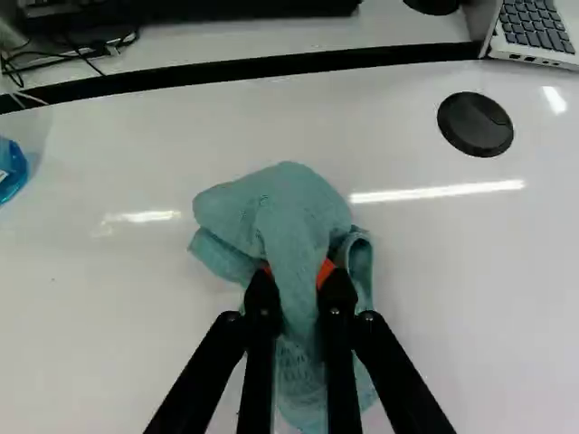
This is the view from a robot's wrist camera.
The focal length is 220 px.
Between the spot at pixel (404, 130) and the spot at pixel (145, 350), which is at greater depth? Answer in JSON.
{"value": "spot at pixel (404, 130)"}

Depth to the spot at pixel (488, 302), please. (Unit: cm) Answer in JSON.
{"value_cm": 20.1}

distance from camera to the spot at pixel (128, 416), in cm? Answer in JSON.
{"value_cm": 17.7}

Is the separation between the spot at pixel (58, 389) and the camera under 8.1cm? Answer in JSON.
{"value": false}

